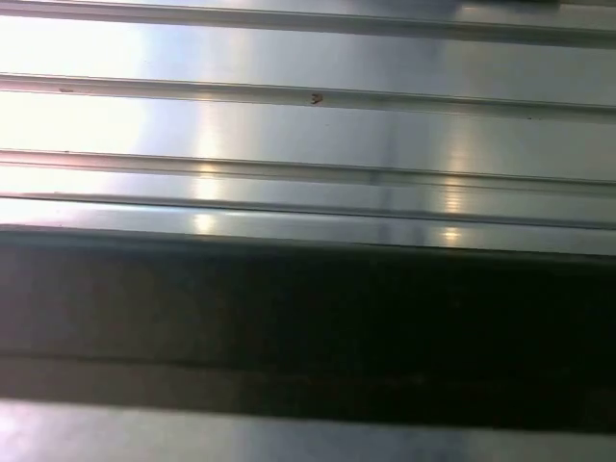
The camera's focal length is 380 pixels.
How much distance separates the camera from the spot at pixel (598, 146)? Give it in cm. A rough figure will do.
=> 20 centimeters
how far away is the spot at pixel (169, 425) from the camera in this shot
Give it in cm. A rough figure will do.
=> 20 centimeters
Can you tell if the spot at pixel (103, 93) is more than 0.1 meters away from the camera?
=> Yep
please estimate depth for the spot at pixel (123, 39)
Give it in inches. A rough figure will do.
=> 8 inches
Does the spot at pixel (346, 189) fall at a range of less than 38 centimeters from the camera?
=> Yep
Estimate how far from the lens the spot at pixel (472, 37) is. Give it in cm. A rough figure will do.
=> 20 centimeters
